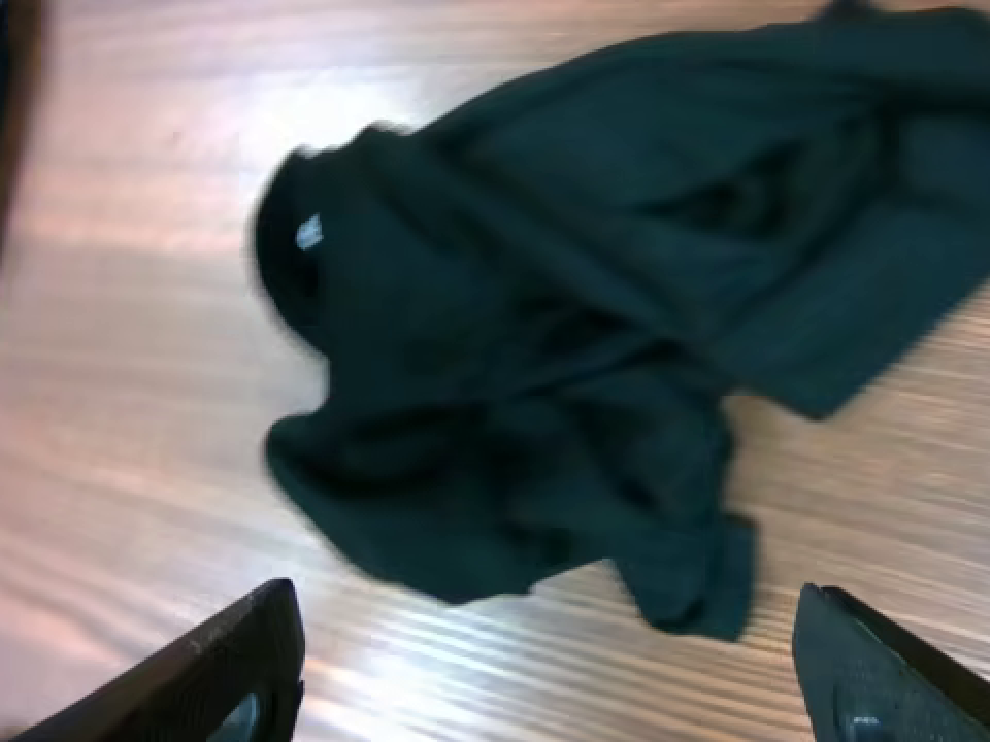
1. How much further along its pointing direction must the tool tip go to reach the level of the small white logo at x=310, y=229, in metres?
0.244 m.
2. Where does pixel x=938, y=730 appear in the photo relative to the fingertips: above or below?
Below.
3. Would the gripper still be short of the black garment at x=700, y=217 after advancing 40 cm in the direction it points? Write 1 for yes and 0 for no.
0
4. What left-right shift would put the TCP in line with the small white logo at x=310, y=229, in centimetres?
12.2 cm left.
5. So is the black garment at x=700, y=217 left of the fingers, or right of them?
Right.
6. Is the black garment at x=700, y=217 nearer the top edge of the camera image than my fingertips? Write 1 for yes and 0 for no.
1.
